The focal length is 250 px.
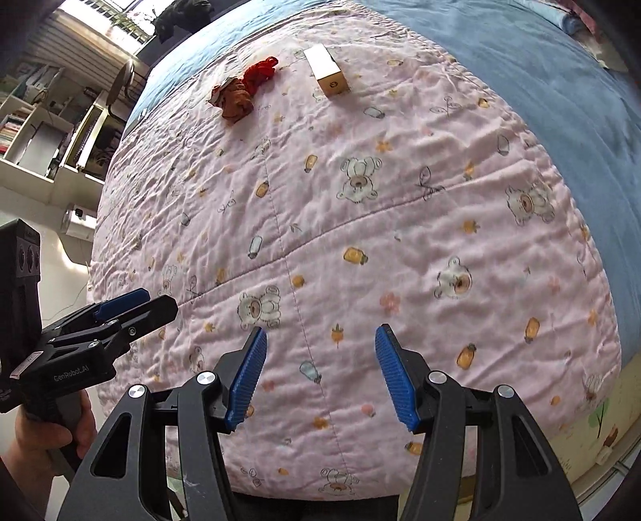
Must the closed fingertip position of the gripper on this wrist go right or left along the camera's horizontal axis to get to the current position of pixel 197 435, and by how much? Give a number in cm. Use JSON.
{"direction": "left", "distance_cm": 3.4}

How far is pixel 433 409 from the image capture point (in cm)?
6.4

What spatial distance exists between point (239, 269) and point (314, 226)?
4.15 inches

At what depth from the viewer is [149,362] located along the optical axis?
0.32 meters

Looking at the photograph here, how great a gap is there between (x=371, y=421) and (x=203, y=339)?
0.740 ft

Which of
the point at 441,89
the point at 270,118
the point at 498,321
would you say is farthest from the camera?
the point at 270,118

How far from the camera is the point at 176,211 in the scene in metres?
0.36

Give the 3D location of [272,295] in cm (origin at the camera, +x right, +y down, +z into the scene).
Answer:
(-5.1, 2.9, 26.4)

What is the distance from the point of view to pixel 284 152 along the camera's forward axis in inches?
11.67

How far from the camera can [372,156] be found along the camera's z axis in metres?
0.25

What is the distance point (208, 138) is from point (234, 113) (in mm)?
77

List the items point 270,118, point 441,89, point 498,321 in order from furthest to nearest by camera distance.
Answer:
point 270,118 → point 441,89 → point 498,321

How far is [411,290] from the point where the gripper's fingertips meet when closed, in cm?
11.8

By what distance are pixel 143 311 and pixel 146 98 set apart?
115.9 centimetres

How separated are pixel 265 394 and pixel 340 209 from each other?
0.22m

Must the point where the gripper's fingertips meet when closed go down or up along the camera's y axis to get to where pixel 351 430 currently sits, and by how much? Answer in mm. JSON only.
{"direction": "down", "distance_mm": 125}

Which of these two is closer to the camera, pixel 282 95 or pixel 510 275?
pixel 510 275

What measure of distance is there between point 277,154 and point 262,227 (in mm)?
105

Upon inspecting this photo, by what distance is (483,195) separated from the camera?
0.20m

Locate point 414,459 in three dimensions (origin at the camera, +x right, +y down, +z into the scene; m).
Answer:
(0.095, 0.190, 0.178)

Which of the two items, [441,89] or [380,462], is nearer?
[380,462]

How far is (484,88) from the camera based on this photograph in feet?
0.67

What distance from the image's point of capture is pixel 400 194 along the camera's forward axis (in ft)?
0.75

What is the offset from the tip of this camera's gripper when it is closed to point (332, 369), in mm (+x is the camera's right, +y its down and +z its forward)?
(12, 61, 97)

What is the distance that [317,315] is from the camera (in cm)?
24.1

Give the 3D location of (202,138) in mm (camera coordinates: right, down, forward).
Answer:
(-224, -252, 387)

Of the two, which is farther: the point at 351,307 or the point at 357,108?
the point at 357,108
